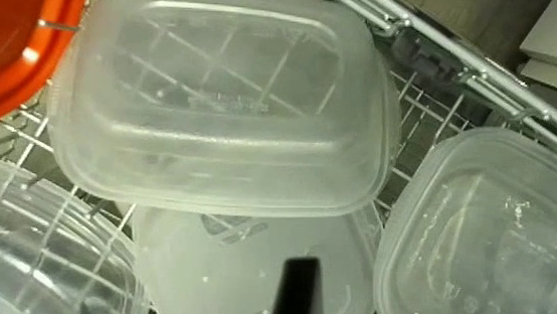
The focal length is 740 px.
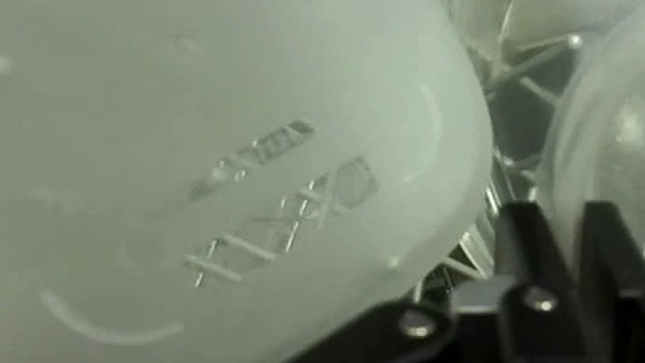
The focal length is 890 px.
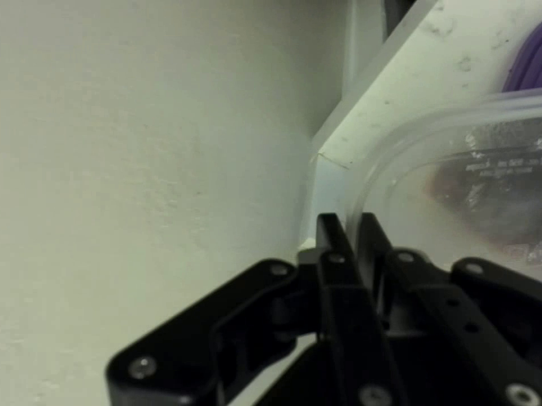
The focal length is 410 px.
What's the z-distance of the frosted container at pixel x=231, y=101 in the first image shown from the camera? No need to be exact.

45 cm

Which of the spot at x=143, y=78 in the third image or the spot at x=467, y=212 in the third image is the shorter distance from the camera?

the spot at x=467, y=212 in the third image

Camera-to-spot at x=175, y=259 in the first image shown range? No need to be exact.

48 cm

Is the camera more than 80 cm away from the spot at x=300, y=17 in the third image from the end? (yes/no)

no

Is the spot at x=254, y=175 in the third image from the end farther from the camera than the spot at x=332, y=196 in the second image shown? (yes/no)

yes

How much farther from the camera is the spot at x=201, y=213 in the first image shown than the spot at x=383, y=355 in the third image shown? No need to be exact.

38 cm

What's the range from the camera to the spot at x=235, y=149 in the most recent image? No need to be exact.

40 cm

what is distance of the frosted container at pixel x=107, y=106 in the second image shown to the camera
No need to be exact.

18 cm

